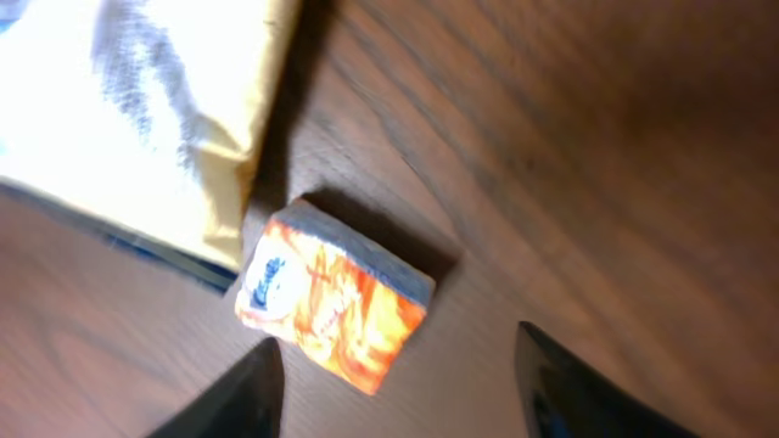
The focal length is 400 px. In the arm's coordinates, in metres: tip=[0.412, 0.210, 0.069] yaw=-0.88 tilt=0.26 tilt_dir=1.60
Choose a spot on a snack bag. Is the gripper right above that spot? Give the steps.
Snack bag: pixel (334, 296)
Where the gripper would land: (425, 248)
Gap right in the image ~ -0.032 m
Gap up in the image ~ -0.012 m
Image right, in the arm's axes = (cos(yaw), sin(yaw)) = (cos(-0.88), sin(-0.88)) = (0.637, -0.771)
Image up, in the arm's axes = (-sin(yaw), cos(yaw)) = (0.771, 0.637)
Move = gap right * image right + gap up * image up = -0.032 * (0.637, -0.771) + (-0.012) * (0.771, 0.637) = (-0.030, 0.017) m
Target = tip + move = (0.412, 0.210) + (-0.030, 0.017) = (0.382, 0.227) m
Distance to move = sqrt((-0.030)**2 + 0.017**2) = 0.034 m
Lined up (within 0.02 m)? 0.034 >= 0.02, so no
